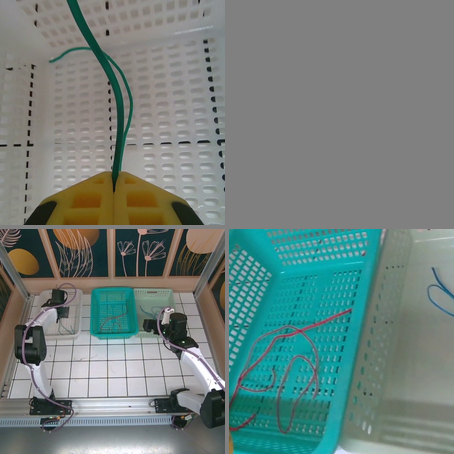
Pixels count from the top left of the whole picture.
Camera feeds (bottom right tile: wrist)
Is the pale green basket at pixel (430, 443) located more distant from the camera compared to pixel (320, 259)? no
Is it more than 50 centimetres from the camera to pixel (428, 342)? no
